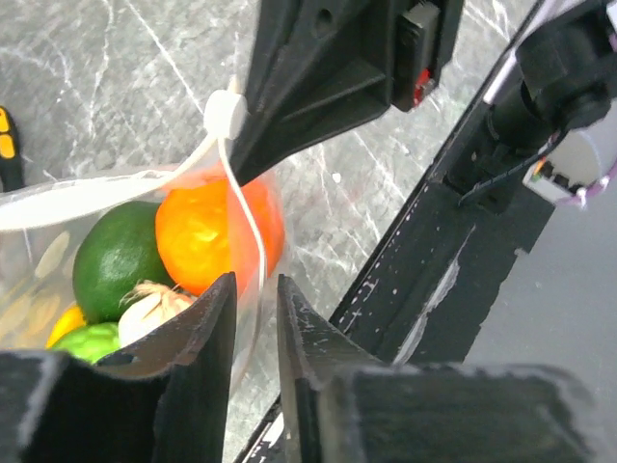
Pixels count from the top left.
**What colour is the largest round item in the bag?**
It is orange.

**need distance the surface at (460, 169) to the green fruit near (113, 255)
Answer in cm. Use a full sentence.**
The actual distance between the surface at (460, 169) and the green fruit near (113, 255) is close to 35.5 cm.

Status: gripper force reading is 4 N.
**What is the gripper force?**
4 N

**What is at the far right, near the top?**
It is a black mechanical device with cables, probably part of another robot arm.

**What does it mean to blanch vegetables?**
Boil briefly, then cool in ice water.

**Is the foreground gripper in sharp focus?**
No, it's somewhat blurry.

